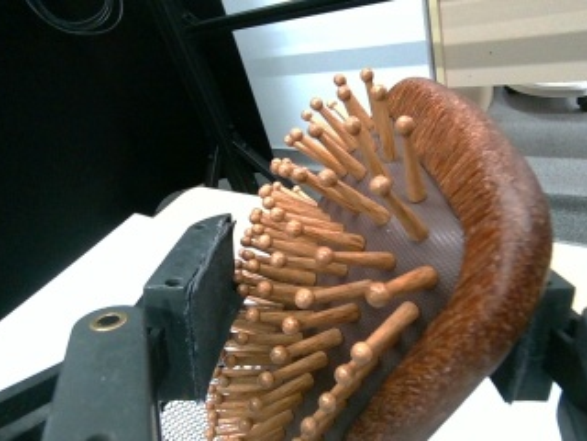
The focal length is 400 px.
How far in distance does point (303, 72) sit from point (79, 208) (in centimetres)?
89.8

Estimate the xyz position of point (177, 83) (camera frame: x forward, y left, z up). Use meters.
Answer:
(1.423, 0.411, 0.485)

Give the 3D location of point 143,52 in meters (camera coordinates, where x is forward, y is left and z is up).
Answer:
(1.326, 0.493, 0.555)

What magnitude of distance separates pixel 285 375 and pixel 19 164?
132.4 centimetres

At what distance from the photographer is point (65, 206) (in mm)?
1258

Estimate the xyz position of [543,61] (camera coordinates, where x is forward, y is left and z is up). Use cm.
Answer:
(105.7, -68.2, 43.2)

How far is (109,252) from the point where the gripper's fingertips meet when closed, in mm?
449

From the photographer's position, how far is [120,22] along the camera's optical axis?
4.154ft

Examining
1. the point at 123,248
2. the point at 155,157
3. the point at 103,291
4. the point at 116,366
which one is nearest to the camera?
the point at 116,366

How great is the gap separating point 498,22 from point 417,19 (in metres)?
0.218

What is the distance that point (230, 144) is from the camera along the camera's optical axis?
1487 mm

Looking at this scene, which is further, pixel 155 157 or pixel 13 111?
pixel 155 157

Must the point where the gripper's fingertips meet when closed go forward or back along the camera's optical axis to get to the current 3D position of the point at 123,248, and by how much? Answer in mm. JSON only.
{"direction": "forward", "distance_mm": 377}

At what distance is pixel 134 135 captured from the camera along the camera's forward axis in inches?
54.26

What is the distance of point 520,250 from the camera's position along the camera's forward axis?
6.4cm

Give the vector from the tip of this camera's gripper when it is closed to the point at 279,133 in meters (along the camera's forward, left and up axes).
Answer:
(1.626, 0.070, 0.385)

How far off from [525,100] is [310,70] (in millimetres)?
947

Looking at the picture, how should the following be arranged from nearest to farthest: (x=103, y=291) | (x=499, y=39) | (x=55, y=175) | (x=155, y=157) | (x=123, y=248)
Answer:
(x=103, y=291) < (x=123, y=248) < (x=499, y=39) < (x=55, y=175) < (x=155, y=157)

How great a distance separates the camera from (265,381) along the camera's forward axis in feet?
0.308

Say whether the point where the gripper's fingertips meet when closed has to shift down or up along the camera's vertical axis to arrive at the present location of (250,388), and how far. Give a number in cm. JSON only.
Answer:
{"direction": "down", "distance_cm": 3.4}

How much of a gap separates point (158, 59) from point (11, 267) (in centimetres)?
79.2

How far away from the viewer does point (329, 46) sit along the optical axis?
1.341 meters

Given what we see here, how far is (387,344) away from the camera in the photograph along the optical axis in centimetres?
7.7

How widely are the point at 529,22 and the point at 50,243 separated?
4.928ft

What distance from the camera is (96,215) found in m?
1.337

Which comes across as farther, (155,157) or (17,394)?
(155,157)

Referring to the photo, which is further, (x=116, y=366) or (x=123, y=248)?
(x=123, y=248)
